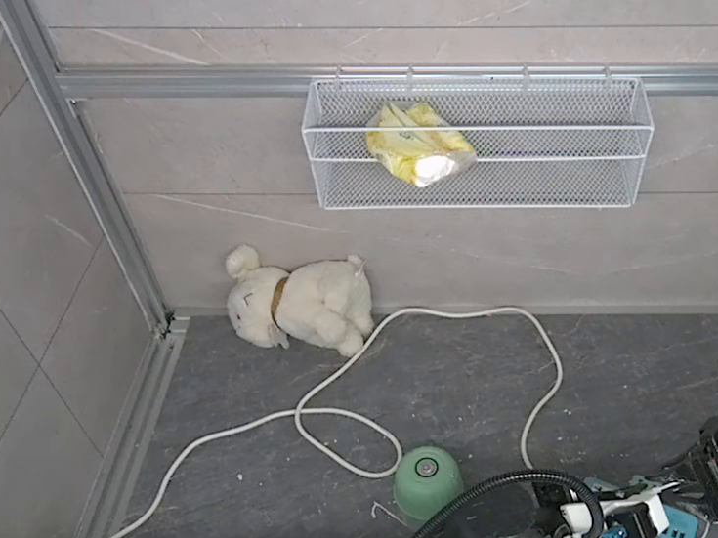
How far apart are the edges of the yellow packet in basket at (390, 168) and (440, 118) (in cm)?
10.1
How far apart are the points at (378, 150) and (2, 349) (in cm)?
51.7
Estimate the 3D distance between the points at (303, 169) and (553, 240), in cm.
44.3
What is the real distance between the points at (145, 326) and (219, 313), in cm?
15.7
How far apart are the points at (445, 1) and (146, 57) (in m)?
0.398
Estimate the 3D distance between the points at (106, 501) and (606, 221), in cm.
86.7
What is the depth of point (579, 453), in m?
1.052
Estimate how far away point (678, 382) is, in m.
1.140
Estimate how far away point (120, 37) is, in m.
0.907
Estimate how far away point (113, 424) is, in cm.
115.2
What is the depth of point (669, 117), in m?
0.988
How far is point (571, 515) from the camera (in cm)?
63.7
